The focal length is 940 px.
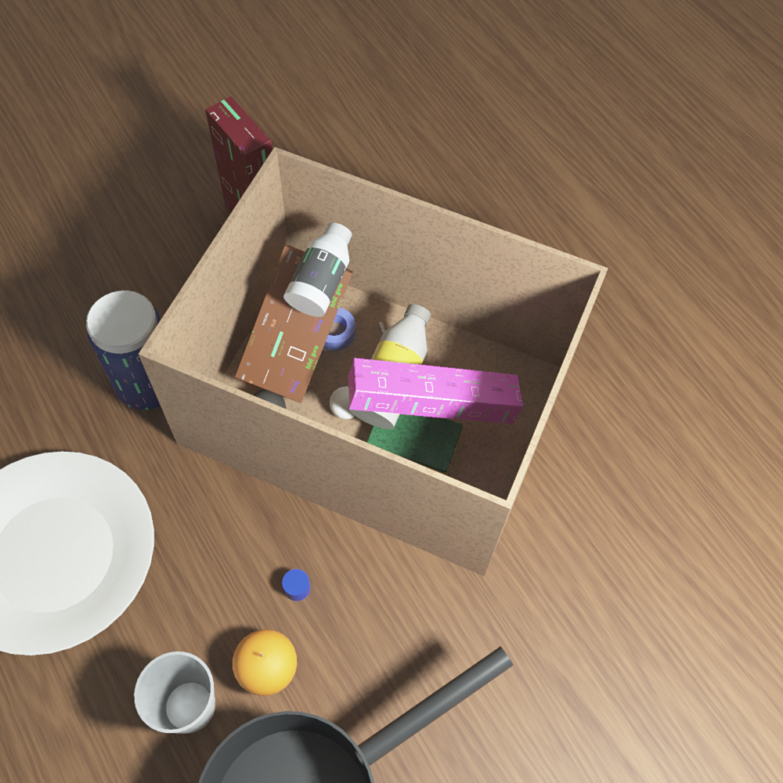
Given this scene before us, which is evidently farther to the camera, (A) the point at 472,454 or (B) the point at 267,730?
(A) the point at 472,454

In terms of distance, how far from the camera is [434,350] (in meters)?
1.21

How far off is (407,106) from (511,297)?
44.2 cm

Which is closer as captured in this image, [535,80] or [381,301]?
[381,301]

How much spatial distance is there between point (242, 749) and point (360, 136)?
852 millimetres

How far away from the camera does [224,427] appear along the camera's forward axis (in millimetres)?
1021

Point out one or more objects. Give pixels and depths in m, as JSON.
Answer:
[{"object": "cup", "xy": [175, 694], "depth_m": 1.002}, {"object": "box", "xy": [287, 336], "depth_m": 1.111}]

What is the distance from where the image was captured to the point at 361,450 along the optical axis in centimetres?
91.2

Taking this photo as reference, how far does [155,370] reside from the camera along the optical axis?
0.96 metres

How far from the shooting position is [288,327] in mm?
1110

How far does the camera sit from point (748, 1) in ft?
5.01

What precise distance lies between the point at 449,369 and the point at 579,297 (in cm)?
16.8

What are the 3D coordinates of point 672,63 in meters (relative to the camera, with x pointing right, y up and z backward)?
(0.437, 0.508, -1.457)

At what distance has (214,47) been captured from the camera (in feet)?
4.76

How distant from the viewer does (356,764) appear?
38.35 inches

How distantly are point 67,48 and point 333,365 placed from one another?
2.279ft

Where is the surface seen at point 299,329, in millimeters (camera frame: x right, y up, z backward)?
(-109, 74, -1110)

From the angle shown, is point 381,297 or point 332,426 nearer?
point 332,426
